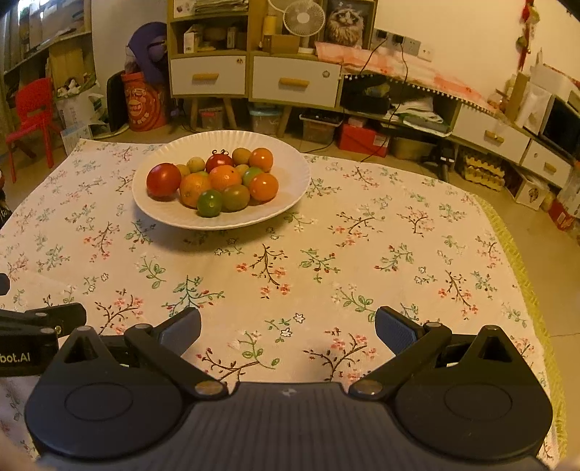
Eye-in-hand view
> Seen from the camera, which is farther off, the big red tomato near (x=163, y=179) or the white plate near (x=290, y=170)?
The white plate
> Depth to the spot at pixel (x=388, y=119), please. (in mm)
989 mm
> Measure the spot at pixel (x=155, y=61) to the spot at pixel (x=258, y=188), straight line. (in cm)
123.1 cm
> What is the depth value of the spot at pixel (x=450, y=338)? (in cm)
7.8 cm
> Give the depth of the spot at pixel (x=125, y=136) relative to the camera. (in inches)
45.9 in
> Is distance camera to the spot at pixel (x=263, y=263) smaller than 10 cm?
No
